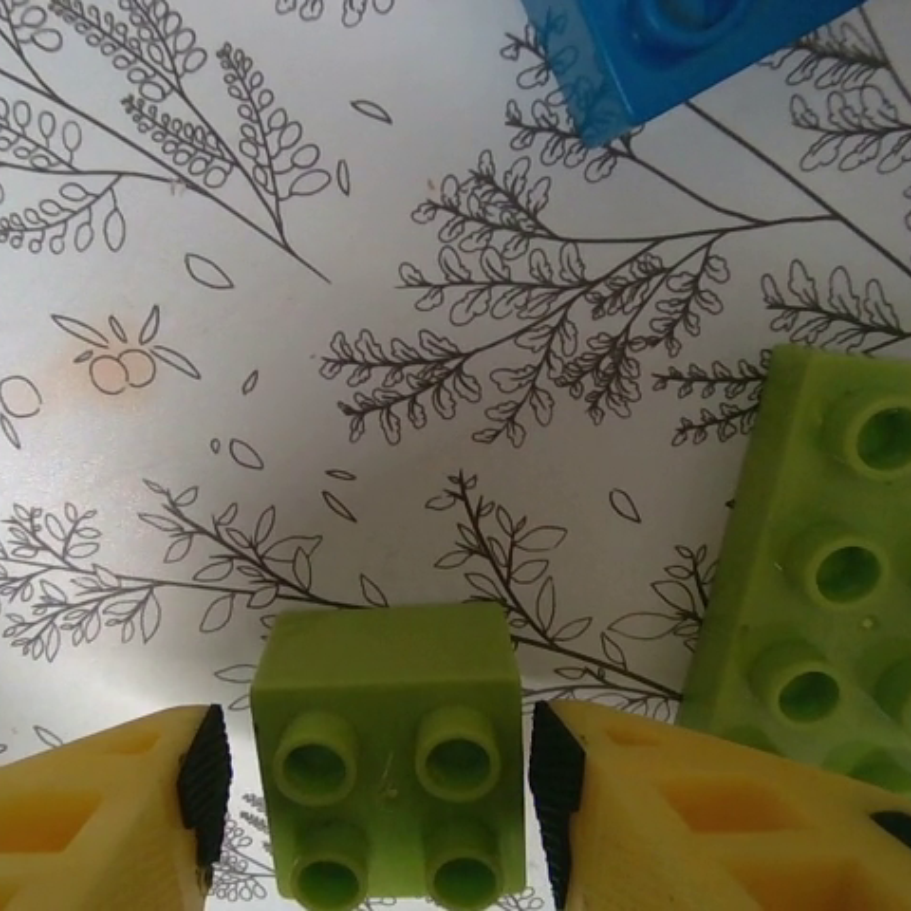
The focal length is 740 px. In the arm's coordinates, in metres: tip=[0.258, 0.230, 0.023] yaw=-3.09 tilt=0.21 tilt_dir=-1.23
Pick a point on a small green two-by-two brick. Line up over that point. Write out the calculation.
Small green two-by-two brick: at (390, 750)
Going straight down, the gripper lands at: (381, 737)
Gap right in the picture ≈ 0.001 m
Gap up in the picture ≈ 0.003 m
Picture right, in the arm's axes = (cos(yaw), sin(yaw)) = (cos(-3.09), sin(-3.09)) = (-0.999, -0.052)
Picture up, in the arm's axes = (-sin(yaw), cos(yaw)) = (0.052, -0.999)
Move = gap right * picture right + gap up * picture up = 0.001 * (-0.999, -0.052) + 0.003 * (0.052, -0.999) = (-0.001, -0.003) m
New position = tip + move = (0.258, 0.230) + (-0.001, -0.003) = (0.257, 0.227) m
Distance to move = sqrt((-0.001)^2 + (-0.003)^2) = 0.003 m
Lined up to begin with (within 0.02 m)? 0.003 < 0.02, so yes
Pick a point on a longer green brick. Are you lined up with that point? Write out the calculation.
Longer green brick: at (851, 589)
Going straight down, the gripper lands at: (381, 737)
Gap right in the picture ≈ 0.054 m
Gap up in the picture ≈ 0.020 m
Picture right, in the arm's axes = (cos(yaw), sin(yaw)) = (cos(-3.09), sin(-3.09)) = (-0.999, -0.052)
Picture up, in the arm's axes = (-sin(yaw), cos(yaw)) = (0.052, -0.999)
Move = gap right * picture right + gap up * picture up = 0.054 * (-0.999, -0.052) + 0.020 * (0.052, -0.999) = (-0.053, -0.023) m
New position = tip + move = (0.258, 0.230) + (-0.053, -0.023) = (0.205, 0.207) m
Distance to move = sqrt((-0.053)^2 + (-0.023)^2) = 0.058 m
Lined up (within 0.02 m)? 0.058 >= 0.02, so no
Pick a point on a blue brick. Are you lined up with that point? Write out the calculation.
Blue brick: at (670, 48)
Going straight down, the gripper lands at: (381, 737)
Gap right in the picture ≈ 0.027 m
Gap up in the picture ≈ 0.076 m
Picture right, in the arm's axes = (cos(yaw), sin(yaw)) = (cos(-3.09), sin(-3.09)) = (-0.999, -0.052)
Picture up, in the arm's axes = (-sin(yaw), cos(yaw)) = (0.052, -0.999)
Move = gap right * picture right + gap up * picture up = 0.027 * (-0.999, -0.052) + 0.076 * (0.052, -0.999) = (-0.023, -0.077) m
New position = tip + move = (0.258, 0.230) + (-0.023, -0.077) = (0.235, 0.153) m
Distance to move = sqrt((-0.023)^2 + (-0.077)^2) = 0.080 m
Lined up (within 0.02 m)? 0.080 >= 0.02, so no
